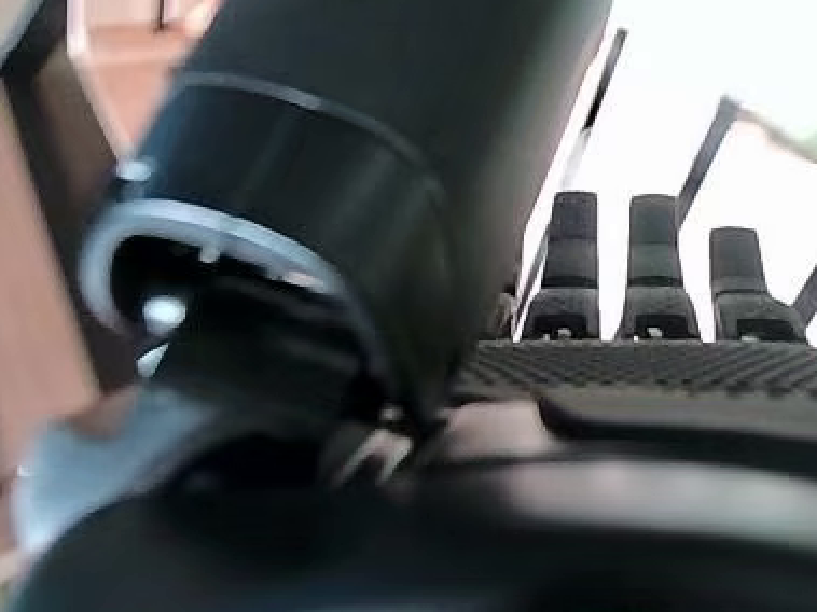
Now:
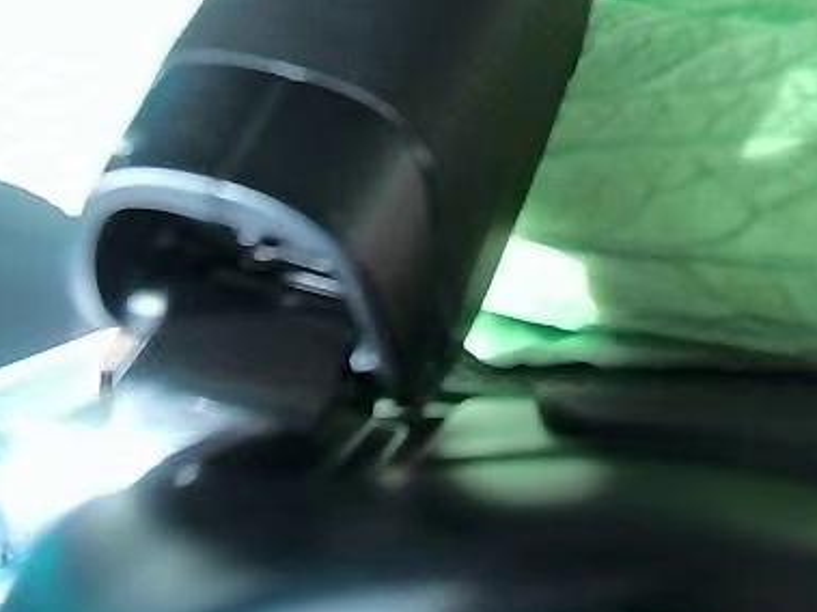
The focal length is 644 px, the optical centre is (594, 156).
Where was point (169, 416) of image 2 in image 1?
moved
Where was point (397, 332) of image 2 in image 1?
on the gripper
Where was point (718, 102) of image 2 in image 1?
out of view
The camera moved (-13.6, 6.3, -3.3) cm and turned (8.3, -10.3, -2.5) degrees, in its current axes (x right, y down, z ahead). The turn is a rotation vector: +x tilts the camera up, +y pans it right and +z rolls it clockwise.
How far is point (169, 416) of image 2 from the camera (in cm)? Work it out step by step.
In image 1: it moved, so can't triangulate
Estimated depth ≈ 5.0 cm
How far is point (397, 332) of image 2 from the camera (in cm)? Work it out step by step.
In image 1: it moves with the camera, so can't triangulate
Estimated depth ≈ 5.4 cm
